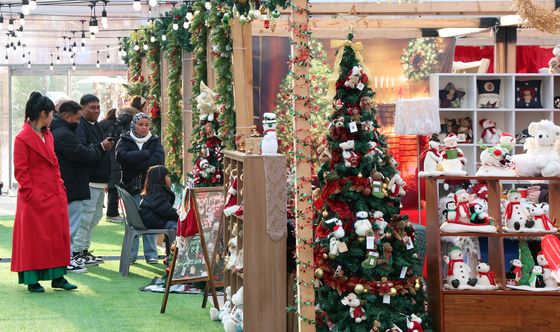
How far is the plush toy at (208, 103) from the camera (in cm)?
902.3
